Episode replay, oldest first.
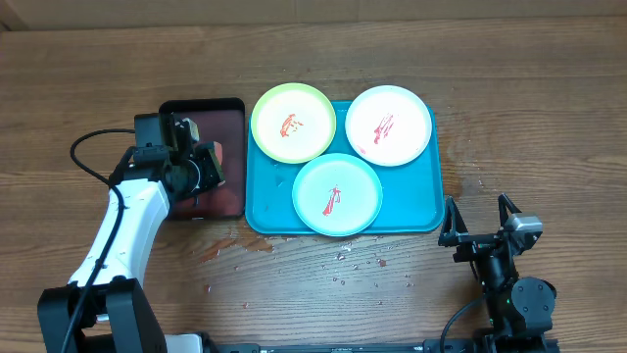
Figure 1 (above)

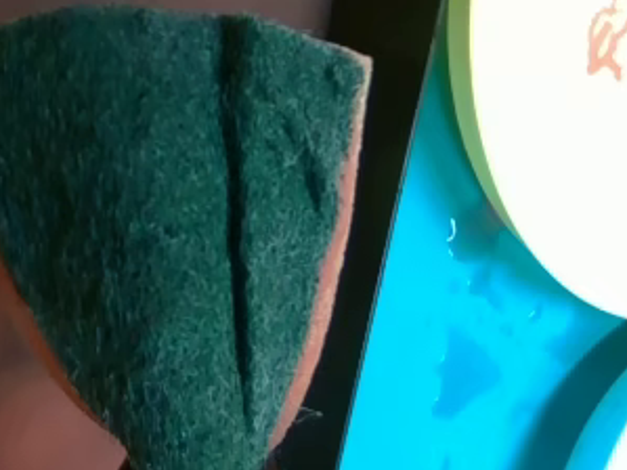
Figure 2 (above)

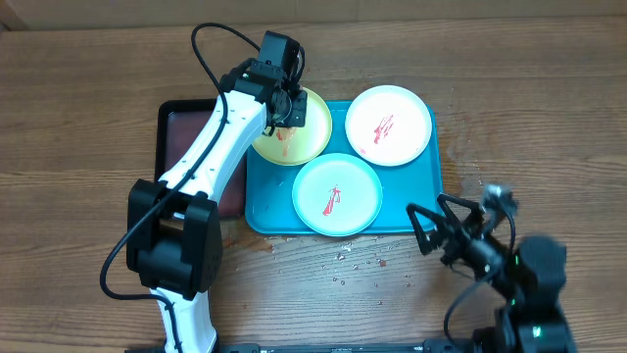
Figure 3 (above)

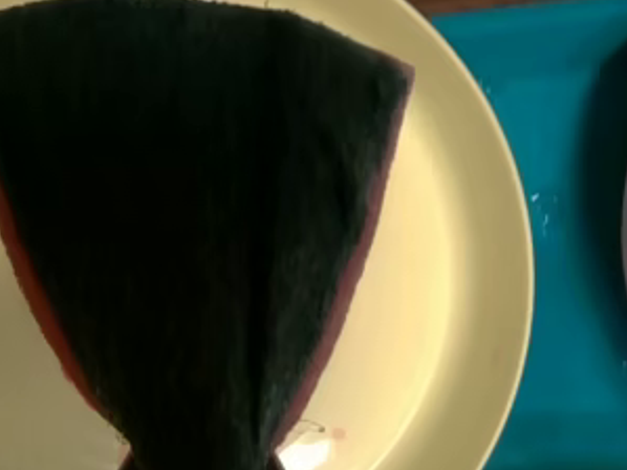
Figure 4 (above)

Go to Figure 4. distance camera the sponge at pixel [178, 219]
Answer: Roughly 0.057 m from the viewpoint.
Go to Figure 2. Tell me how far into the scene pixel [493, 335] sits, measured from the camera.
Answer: Around 0.219 m.
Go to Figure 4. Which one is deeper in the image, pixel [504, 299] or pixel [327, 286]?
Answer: Pixel [504, 299] is the more distant one.
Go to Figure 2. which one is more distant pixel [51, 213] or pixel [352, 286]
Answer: The more distant is pixel [352, 286].
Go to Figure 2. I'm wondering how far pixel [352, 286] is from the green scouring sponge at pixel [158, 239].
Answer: About 0.093 m, straight-line.
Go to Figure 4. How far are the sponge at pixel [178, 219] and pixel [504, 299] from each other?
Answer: They're about 0.144 m apart.
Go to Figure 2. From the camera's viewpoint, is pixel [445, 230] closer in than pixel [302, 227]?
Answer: no
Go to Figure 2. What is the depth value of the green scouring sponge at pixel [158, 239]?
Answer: Somewhere near 0.062 m.
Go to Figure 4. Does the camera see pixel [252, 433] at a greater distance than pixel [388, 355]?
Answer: no
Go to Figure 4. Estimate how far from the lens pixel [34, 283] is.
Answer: Somewhere near 0.060 m.
